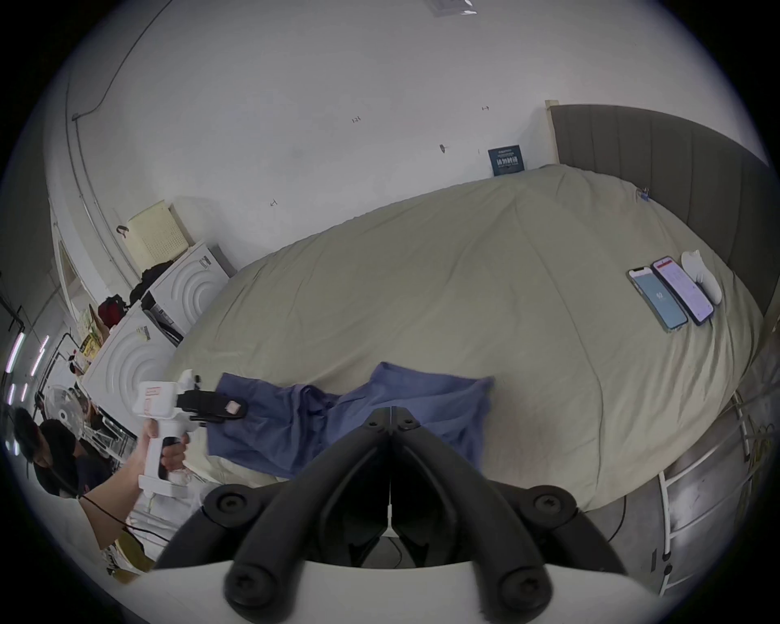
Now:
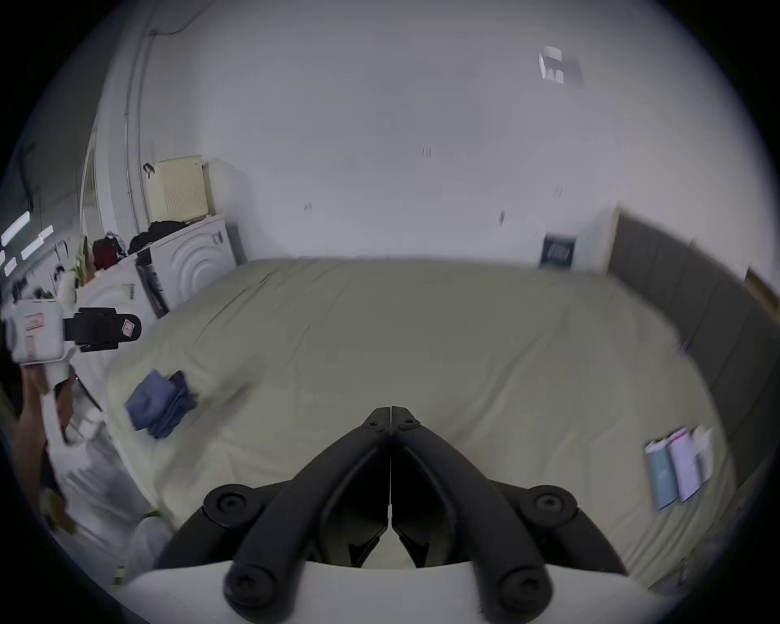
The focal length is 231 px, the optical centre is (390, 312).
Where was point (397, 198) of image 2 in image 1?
[346, 165]
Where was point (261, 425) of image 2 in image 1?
[276, 361]
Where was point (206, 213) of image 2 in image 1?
[187, 246]
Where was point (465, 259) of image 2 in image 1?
[424, 195]
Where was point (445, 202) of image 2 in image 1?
[388, 152]
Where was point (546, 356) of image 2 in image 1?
[501, 234]
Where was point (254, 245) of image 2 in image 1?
[239, 255]
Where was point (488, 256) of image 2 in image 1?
[444, 186]
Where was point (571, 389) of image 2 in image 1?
[530, 251]
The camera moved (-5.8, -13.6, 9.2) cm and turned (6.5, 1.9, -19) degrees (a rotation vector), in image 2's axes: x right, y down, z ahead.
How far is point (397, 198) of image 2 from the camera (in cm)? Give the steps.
Same point in image 1: (346, 165)
Lens distortion: too large to triangulate
Depth by eye ≈ 99.5 cm
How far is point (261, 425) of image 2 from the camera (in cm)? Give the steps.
Same point in image 1: (276, 361)
Lens distortion: too large to triangulate
Depth by eye ≈ 34.3 cm
